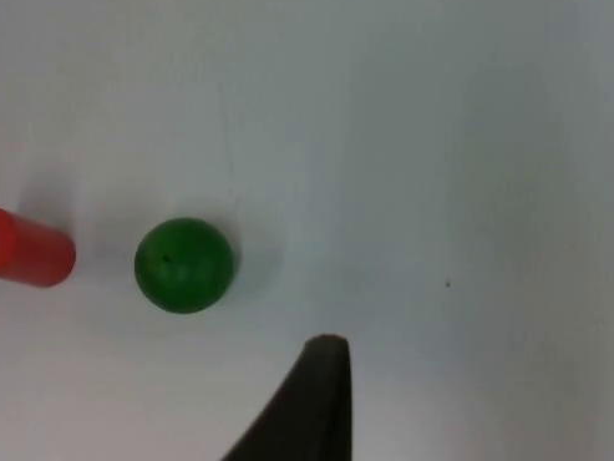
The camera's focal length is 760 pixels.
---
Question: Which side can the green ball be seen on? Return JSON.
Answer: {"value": "left"}

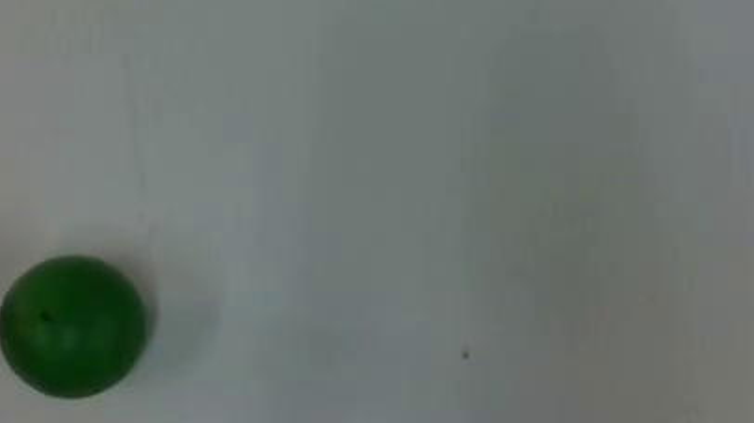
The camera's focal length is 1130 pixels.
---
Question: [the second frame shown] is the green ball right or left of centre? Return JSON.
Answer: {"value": "left"}

